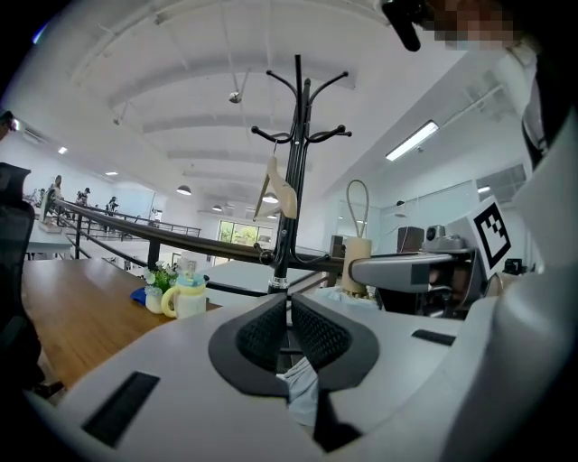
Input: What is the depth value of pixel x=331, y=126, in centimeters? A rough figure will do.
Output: 257 centimeters.
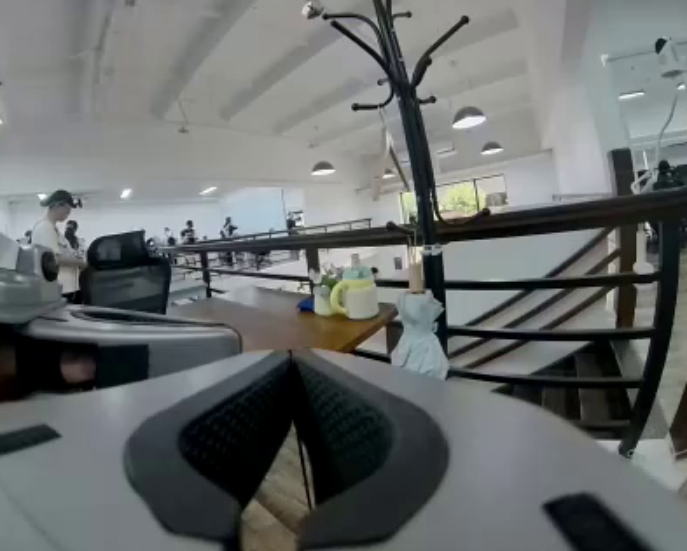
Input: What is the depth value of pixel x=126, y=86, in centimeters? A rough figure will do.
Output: 237 centimeters.
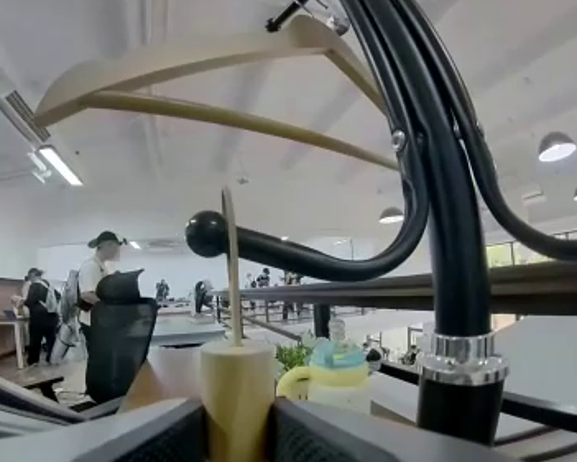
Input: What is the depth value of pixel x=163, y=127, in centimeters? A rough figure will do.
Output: 341 centimeters.
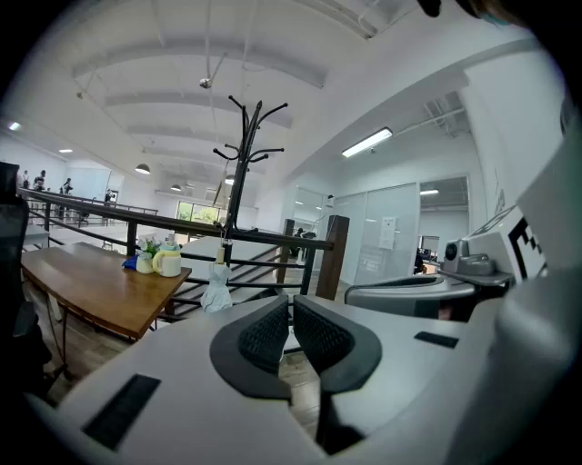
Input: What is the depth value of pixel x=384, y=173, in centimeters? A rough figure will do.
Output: 264 centimeters.
